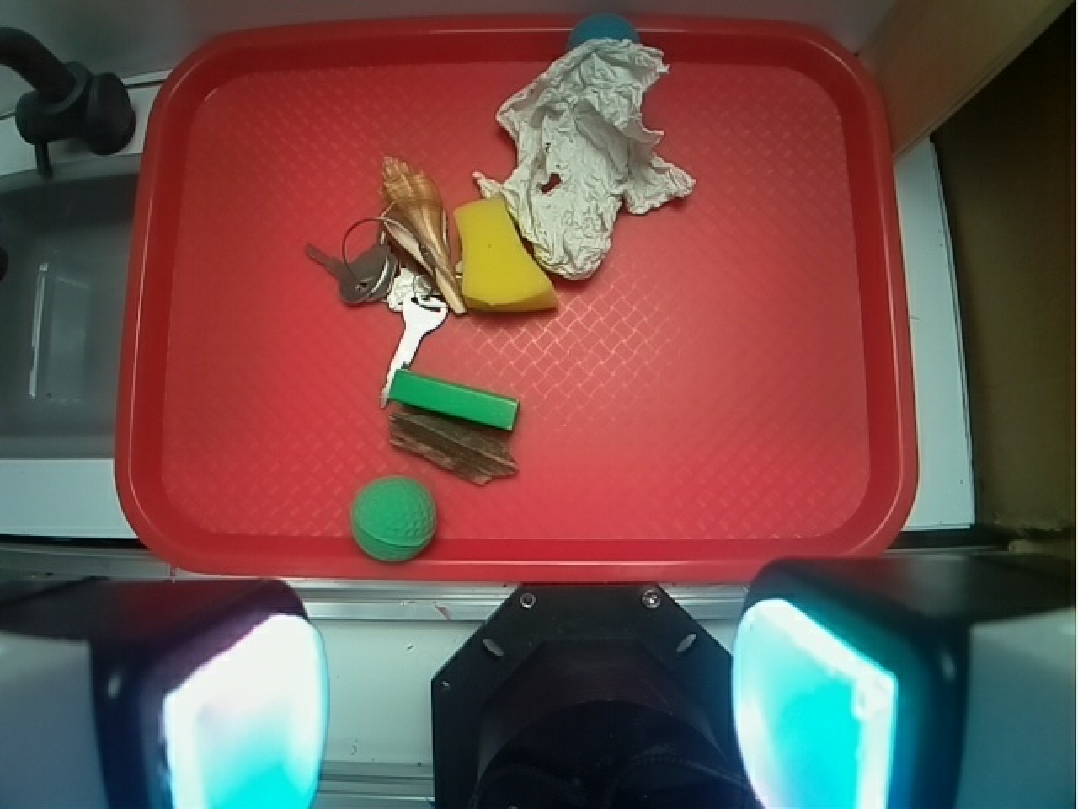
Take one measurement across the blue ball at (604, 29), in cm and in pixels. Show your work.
True span ≈ 3.6 cm
Edge pixels: (572, 32), (634, 27)
Span in pixels = √((634 - 572)² + (32 - 27)²) = 62 px
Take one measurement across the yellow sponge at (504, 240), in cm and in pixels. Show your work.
True span ≈ 6.5 cm
Edge pixels: (501, 199), (510, 313)
Span in pixels = √((510 - 501)² + (313 - 199)²) = 114 px
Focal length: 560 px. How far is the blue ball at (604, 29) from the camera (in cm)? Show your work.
Depth = focal length · true span / span in pixels = 560 · 3.6 / 62 = 32.5 cm
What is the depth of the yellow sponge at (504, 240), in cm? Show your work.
Depth = focal length · true span / span in pixels = 560 · 6.5 / 114 = 31.9 cm
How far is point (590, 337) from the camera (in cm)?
31.2
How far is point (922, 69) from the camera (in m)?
0.28
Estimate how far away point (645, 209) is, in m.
0.31
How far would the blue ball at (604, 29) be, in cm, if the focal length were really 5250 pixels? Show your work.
Depth = focal length · true span / span in pixels = 5250 · 3.6 / 62 = 304.8 cm
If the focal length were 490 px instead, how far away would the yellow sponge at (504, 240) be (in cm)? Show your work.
Depth = focal length · true span / span in pixels = 490 · 6.5 / 114 = 27.9 cm
